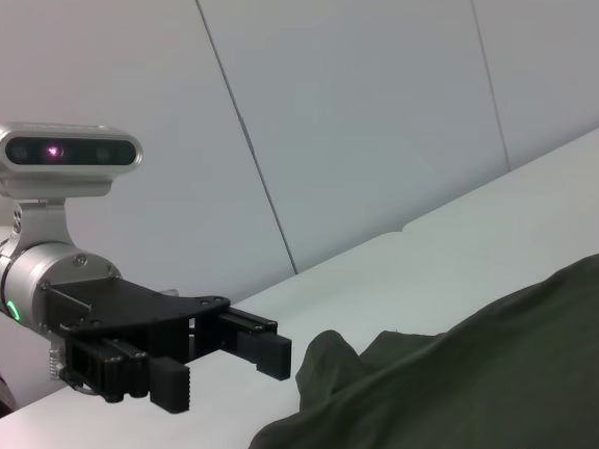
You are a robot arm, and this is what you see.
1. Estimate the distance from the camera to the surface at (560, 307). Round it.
0.57 metres.
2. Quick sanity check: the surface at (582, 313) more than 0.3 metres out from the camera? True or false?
True.
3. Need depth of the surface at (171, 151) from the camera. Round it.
0.81 metres.
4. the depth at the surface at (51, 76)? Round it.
0.74 metres.
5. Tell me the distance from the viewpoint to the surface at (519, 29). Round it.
0.94 metres.
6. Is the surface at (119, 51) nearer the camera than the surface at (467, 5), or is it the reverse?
The surface at (119, 51).
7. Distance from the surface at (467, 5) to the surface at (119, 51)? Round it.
0.49 metres.
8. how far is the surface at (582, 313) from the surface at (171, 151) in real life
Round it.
0.52 metres.
